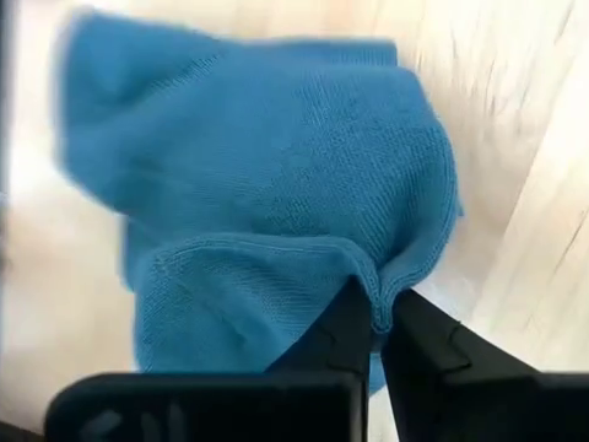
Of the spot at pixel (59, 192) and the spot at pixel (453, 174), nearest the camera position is the spot at pixel (453, 174).
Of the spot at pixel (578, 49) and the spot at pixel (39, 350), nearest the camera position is the spot at pixel (578, 49).
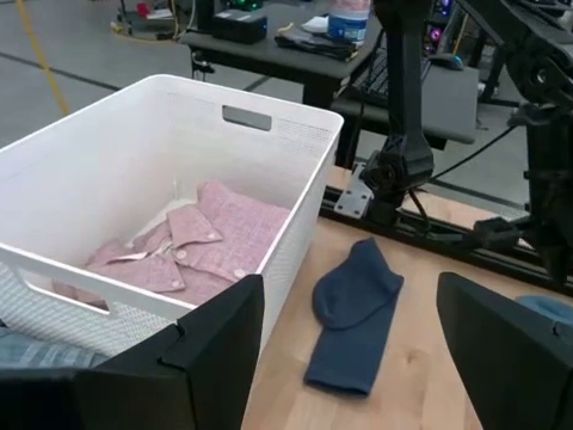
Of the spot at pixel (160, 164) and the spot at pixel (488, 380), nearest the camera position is the spot at pixel (488, 380).
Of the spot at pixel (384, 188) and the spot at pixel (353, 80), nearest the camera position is the spot at pixel (384, 188).
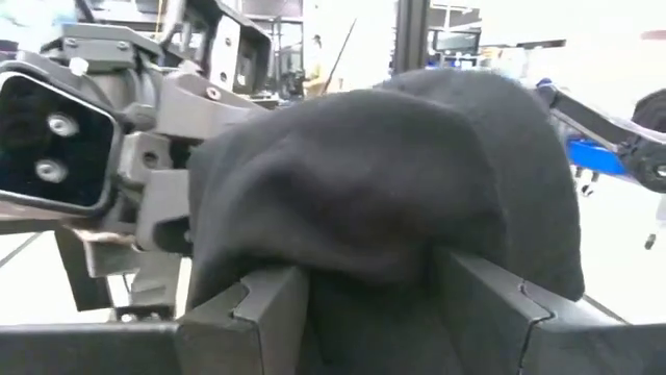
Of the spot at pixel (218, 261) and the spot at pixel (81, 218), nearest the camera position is the spot at pixel (218, 261).
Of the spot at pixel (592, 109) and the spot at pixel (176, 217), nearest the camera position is the spot at pixel (176, 217).
